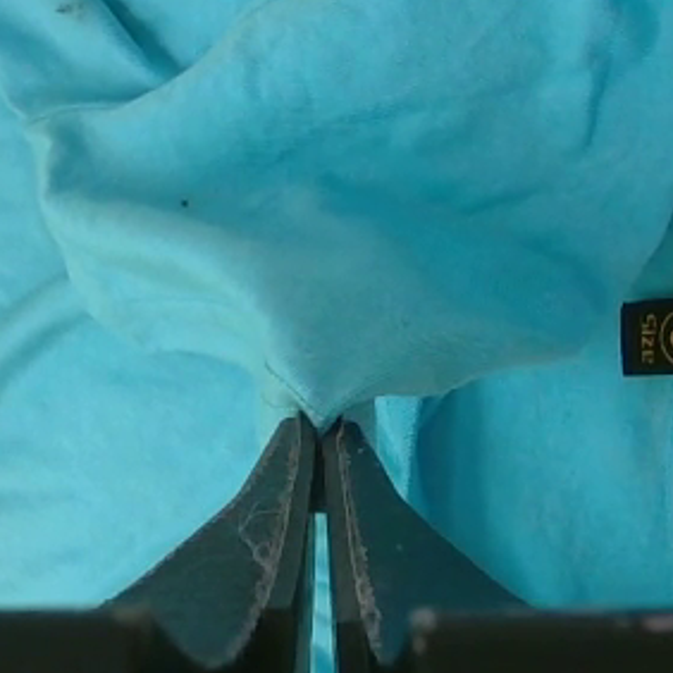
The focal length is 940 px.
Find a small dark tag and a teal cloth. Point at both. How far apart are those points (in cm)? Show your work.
Small dark tag: pixel (662, 325), depth ~ 19.3 cm
Teal cloth: pixel (614, 48), depth ~ 18.2 cm
Offset in the image plane ~ 5.6 cm
Depth offset = 19.3 - 18.2 = 1.1 cm
Distance = sqrt(offset in the image plane**2 + depth offset**2) = sqrt(5.6**2 + 1.1**2) = 5.7 cm
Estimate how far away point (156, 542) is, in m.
0.32
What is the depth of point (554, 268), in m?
0.20
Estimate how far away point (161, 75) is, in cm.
25.3
